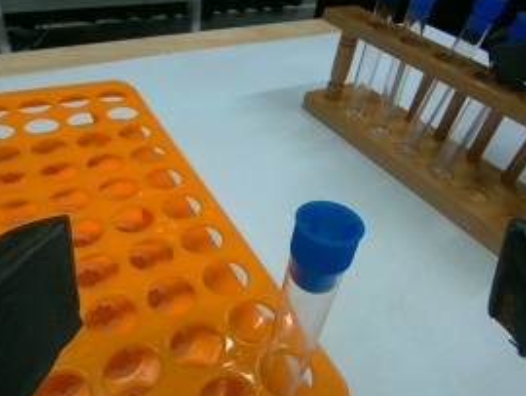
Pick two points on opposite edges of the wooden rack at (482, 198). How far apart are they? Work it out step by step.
Real size ≈ 8.6 cm
Opposite edges: (440, 209), (498, 84)
Size in the image = √((498 − 440)² + (209 − 84)²) = 138 px
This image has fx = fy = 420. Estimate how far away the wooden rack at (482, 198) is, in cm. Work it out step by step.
Depth = focal length × real size / size in the image = 420 × 8.6 / 138 = 26.2 cm
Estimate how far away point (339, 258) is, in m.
0.098
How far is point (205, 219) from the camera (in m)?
0.190
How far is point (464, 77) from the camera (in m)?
0.252
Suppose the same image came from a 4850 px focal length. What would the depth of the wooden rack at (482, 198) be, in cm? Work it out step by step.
Depth = focal length × real size / size in the image = 4850 × 8.6 / 138 = 302.2 cm
